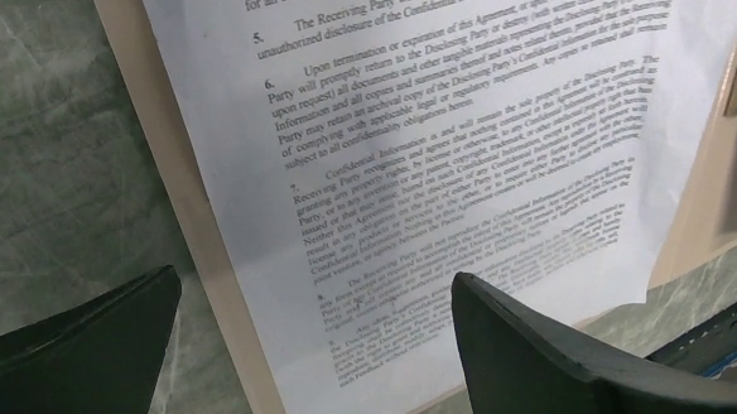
Question: How far is it, along the gripper's heading, from the fingertips to the bare tan folder (m)?
Answer: Roughly 0.107 metres.

Question: Must the end effector translate rightward to align with the bare tan folder?
Answer: Yes.

